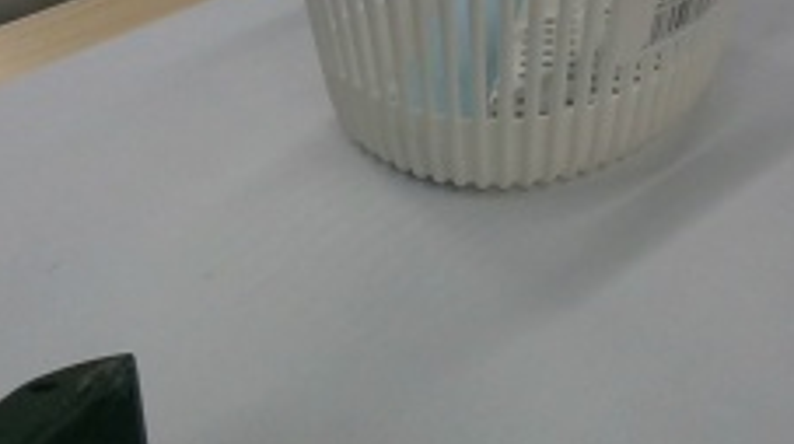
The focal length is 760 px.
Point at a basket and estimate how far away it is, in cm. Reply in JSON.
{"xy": [529, 47], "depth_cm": 20.8}
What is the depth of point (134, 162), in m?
0.280
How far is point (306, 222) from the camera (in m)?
0.256
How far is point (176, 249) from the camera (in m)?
0.250
